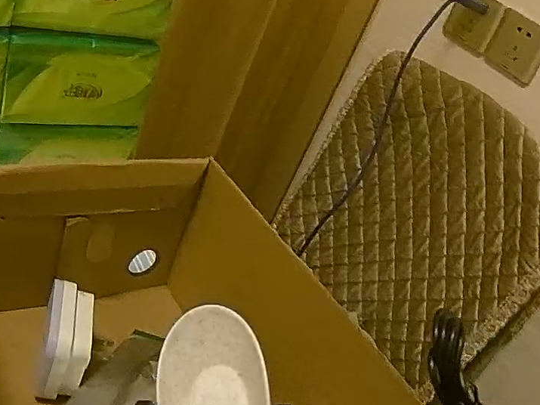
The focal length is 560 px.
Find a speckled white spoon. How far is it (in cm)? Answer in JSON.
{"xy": [214, 403], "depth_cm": 15.9}
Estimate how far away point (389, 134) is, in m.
0.79
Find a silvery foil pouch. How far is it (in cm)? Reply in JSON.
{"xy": [101, 384], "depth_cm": 33.8}
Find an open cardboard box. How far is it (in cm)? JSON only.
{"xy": [282, 289], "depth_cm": 36.4}
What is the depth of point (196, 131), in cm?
85.3
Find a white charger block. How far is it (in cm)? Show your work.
Position in the image: (69, 338)
Edges: (61, 396), (75, 284)
Size in pixels = √((75 - 61)² + (396 - 284)²) = 113 px
True size ≈ 7.3 cm
Depth = focal length · true size / size in pixels = 560 · 7.3 / 113 = 36.2 cm
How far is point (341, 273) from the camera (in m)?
0.86
